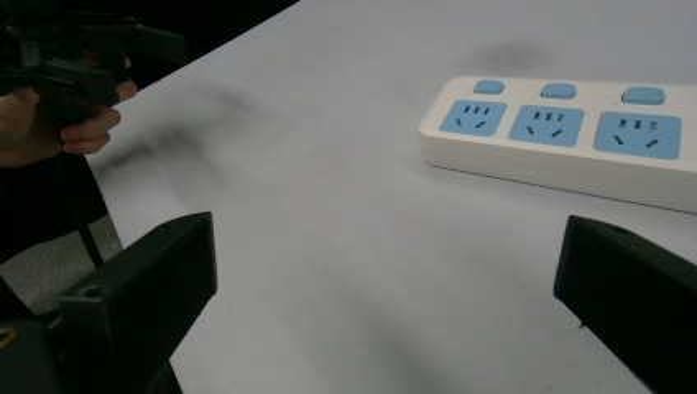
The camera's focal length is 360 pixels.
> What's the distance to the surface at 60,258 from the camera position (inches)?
approx. 54.7in
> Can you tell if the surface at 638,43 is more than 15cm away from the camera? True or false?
true
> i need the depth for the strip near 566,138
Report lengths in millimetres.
approx. 193mm
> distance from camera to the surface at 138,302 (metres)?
approx. 0.063m
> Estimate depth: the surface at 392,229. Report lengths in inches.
approx. 8.8in
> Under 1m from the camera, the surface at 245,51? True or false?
true
